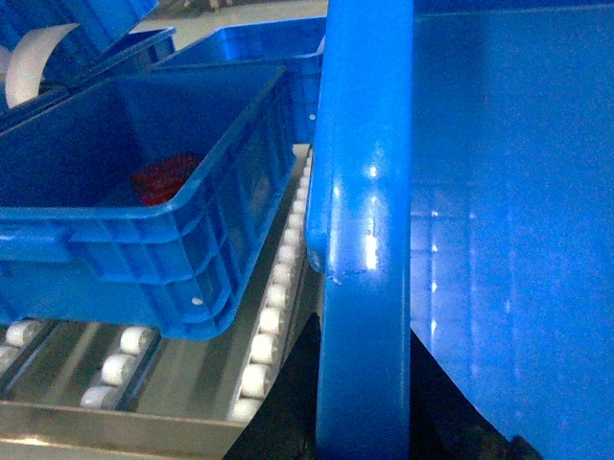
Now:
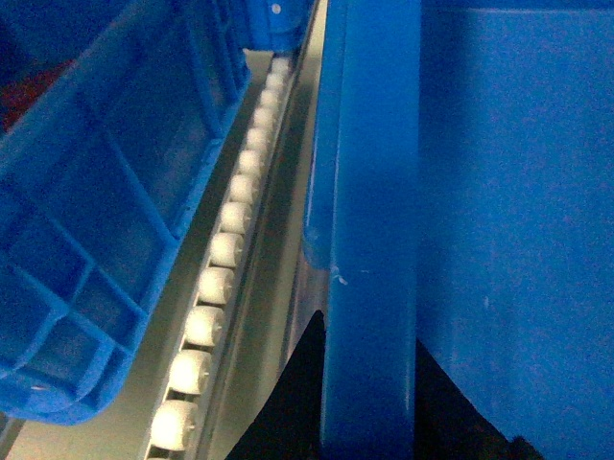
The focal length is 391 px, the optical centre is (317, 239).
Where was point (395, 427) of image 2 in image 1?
on the gripper
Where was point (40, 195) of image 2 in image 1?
[215, 186]
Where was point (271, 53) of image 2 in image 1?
[308, 144]
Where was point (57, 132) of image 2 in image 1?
[222, 159]
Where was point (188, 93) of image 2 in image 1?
[265, 160]
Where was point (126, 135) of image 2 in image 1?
[241, 172]
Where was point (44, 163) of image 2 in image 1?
[217, 172]
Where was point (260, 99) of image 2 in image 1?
[302, 173]
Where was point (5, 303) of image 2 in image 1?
[198, 234]
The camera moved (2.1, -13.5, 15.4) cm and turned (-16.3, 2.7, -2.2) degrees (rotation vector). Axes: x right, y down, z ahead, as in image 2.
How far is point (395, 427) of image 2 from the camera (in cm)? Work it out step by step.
Match in image 1: it moves with the camera, so can't triangulate
Depth: about 7.9 cm
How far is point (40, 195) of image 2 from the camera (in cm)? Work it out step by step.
Match in image 1: (215, 186)
Lens distortion: small
With the camera's turn undone = (215, 186) rotated by (16.3, -2.7, 2.2) degrees = (190, 58)
Parallax in x = 190 - 40 = 150 px
Pixels from centre = 190 - 317 = -127 px
Depth = (focal length * move right - pixels from centre * move ahead) / parallax = (391 * 2.1 - (-127) * 15.4) / 150 = (821.1 - (-1955.8)) / 150 = 2776.9 / 150 = 18.5 cm
